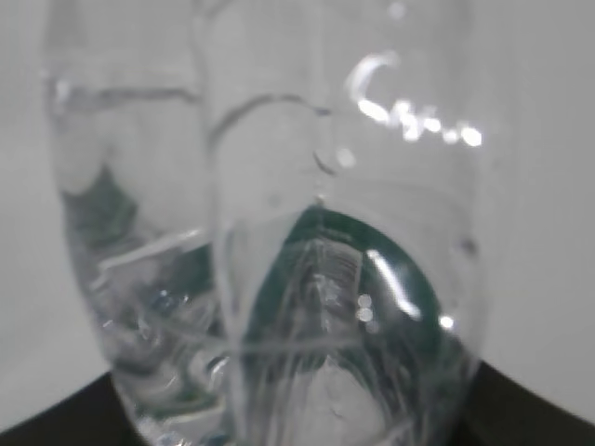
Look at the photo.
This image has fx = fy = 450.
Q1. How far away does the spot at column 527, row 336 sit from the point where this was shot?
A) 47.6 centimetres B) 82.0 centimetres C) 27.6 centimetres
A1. C

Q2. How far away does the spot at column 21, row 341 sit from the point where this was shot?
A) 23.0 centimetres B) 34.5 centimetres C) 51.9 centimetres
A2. A

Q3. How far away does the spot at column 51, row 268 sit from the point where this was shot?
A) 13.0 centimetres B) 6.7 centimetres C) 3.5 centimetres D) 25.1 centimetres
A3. D

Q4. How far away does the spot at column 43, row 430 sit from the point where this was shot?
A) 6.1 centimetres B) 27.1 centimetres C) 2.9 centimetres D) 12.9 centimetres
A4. A

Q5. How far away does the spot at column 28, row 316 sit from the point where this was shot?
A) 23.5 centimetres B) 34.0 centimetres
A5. A

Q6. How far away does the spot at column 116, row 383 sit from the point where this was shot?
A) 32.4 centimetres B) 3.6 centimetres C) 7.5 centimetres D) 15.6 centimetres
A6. C

